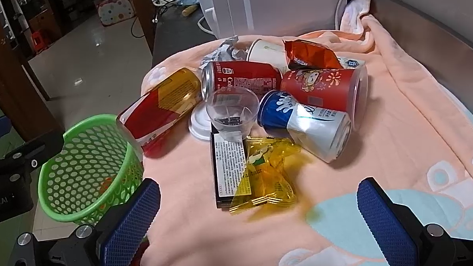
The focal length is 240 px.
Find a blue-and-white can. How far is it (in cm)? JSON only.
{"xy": [304, 125], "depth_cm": 26.3}
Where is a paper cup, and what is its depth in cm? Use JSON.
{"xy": [265, 49], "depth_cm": 39.4}
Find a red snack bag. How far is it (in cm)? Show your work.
Pixel: (309, 55)
Edge pixels: (313, 42), (314, 69)
Apparent size = √((314 − 313)² + (69 − 42)²) = 27 px
Physical size ≈ 3.8 cm
Distance from the camera = focal length × physical size ÷ apparent size = 240 × 3.8 ÷ 27 = 33.8 cm
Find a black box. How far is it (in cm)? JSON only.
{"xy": [227, 171], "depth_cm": 27.6}
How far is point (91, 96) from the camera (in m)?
1.88
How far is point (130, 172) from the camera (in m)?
0.38
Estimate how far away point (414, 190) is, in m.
0.24
